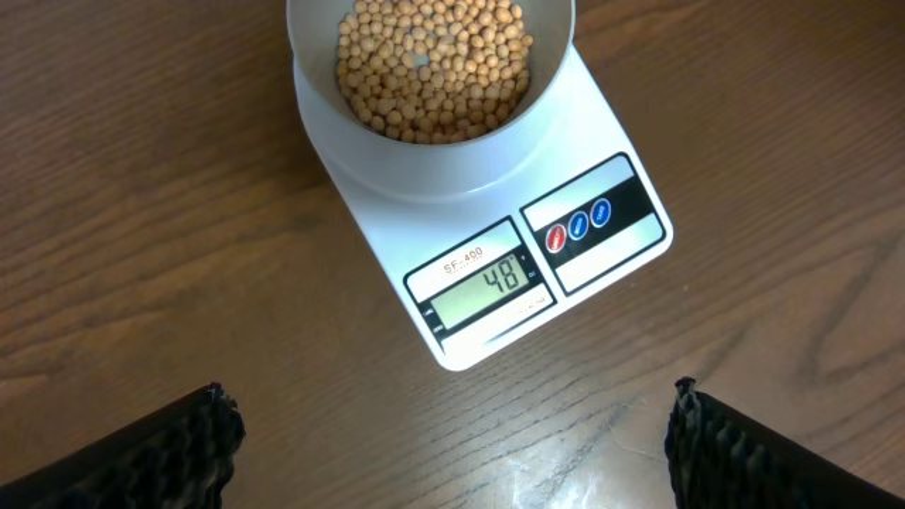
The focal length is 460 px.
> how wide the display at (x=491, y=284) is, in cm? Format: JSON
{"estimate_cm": 1.9}
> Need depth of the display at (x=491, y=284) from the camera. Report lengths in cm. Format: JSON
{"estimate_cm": 24.9}
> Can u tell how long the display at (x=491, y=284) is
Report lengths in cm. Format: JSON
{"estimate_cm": 5.1}
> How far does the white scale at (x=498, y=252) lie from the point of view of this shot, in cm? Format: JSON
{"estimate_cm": 24.9}
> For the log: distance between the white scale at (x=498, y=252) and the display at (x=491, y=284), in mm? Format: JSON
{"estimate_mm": 18}
